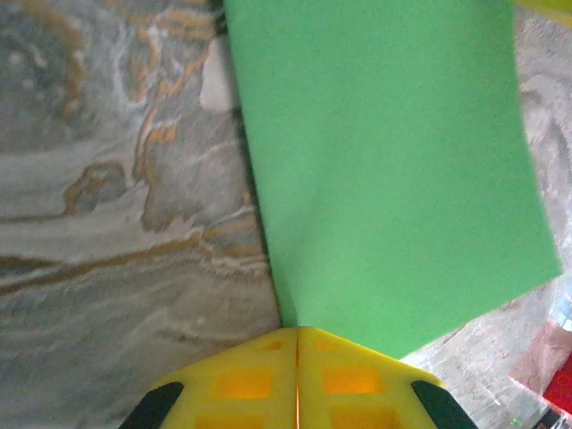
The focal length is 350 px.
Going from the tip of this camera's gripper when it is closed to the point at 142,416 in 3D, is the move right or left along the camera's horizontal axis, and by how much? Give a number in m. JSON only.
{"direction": "left", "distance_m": 0.024}

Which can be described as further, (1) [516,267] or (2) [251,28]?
(1) [516,267]

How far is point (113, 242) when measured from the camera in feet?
0.195

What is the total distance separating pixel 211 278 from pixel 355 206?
0.133 ft

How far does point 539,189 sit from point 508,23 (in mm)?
91

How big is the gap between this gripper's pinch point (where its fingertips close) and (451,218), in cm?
6.9

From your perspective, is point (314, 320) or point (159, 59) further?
point (314, 320)

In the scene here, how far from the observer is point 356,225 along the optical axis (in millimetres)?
93

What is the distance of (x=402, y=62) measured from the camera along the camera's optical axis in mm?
85

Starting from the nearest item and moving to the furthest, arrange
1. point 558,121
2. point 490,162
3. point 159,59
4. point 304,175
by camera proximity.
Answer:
point 159,59 → point 304,175 → point 490,162 → point 558,121

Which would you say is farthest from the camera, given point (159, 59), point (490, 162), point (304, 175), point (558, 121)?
point (558, 121)

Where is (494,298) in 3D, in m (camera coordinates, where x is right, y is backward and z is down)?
(0.094, -0.160, 0.039)

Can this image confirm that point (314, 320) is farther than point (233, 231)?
Yes

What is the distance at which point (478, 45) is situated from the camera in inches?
3.98

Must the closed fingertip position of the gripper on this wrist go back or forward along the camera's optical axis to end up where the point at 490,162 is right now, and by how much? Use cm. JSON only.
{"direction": "forward", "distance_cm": 3.2}

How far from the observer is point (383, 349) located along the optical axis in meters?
0.121

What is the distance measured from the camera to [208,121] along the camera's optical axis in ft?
0.205

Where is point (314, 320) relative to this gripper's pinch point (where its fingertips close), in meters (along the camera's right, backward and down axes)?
(0.005, -0.002, -0.007)

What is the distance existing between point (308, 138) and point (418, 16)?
0.042 meters

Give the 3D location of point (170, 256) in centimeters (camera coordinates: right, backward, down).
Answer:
(-2.3, -6.6, 0.8)

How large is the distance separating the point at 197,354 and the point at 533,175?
153 mm

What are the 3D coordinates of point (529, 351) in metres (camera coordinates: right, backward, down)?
(0.171, -0.249, 0.098)

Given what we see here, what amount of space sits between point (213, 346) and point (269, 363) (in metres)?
0.016

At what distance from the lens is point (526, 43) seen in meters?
0.118

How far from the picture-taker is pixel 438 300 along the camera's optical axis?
0.428 feet

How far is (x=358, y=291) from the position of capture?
0.102 metres

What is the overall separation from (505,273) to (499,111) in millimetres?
77
